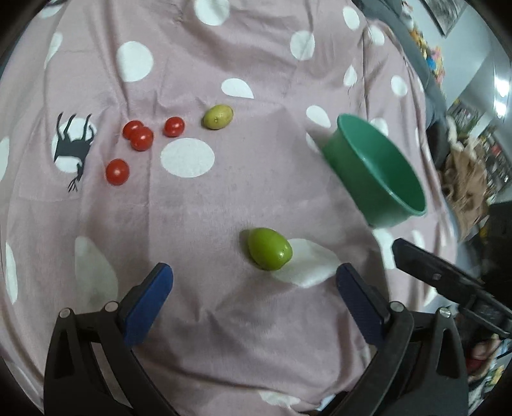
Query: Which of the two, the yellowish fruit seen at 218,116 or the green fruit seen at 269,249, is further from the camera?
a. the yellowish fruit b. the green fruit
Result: a
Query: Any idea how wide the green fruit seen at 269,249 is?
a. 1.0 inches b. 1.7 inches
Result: b
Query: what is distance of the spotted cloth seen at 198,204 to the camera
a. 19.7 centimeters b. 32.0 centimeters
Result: a
